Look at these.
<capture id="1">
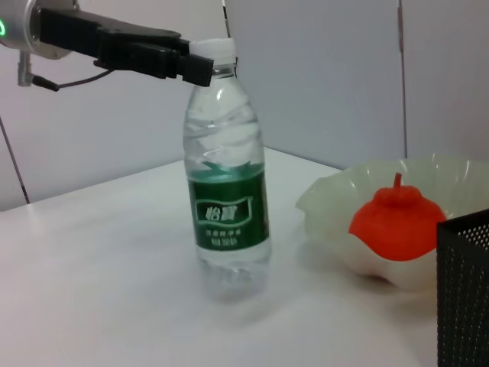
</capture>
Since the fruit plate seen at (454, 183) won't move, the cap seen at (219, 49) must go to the right in the image to meet it.
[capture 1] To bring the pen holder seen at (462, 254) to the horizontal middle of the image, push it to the left.
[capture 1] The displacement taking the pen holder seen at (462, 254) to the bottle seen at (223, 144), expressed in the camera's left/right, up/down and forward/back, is 125 mm left, 64 mm up and 115 mm forward.
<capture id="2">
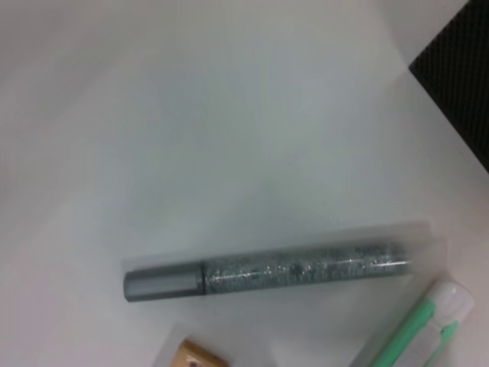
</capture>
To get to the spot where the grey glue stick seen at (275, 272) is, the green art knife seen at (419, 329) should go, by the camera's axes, 56 mm left, 21 mm up and 5 mm forward.
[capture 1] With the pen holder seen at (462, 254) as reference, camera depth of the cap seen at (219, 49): farther.
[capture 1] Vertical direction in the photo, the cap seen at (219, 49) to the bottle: down.
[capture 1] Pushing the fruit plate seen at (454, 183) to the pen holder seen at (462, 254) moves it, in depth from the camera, closer
